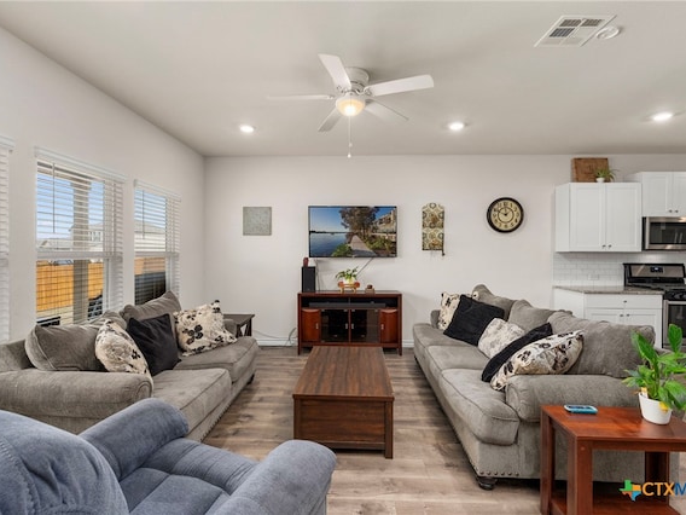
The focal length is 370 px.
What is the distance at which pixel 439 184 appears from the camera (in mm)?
5156

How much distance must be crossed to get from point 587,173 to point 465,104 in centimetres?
275

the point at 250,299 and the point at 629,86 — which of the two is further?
the point at 250,299

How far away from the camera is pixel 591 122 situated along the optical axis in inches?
149

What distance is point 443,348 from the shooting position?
11.1 ft

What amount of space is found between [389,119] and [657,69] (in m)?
1.92

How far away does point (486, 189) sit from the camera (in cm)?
513

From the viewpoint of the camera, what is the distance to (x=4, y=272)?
2188mm

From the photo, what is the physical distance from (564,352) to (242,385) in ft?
8.40

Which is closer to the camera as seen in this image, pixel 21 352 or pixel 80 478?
pixel 80 478

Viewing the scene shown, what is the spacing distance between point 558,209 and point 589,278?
106 cm

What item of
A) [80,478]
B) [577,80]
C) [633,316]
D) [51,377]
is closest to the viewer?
[80,478]

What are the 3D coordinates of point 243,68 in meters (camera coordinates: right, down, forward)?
(-0.71, -1.35, 2.61)

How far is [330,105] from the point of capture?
11.0 ft

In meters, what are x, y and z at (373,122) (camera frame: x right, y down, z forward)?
(0.32, -1.39, 3.79)

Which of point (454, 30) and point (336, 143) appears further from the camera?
point (336, 143)

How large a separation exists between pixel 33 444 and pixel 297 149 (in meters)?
4.58

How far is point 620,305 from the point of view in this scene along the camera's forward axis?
4.47 m

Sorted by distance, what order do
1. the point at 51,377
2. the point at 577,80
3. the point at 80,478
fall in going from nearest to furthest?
1. the point at 80,478
2. the point at 51,377
3. the point at 577,80

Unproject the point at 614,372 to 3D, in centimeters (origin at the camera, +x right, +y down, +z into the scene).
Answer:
(156, 66, 214)

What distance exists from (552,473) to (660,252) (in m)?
4.48

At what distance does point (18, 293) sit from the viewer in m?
2.28

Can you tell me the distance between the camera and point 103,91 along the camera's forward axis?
3.00m
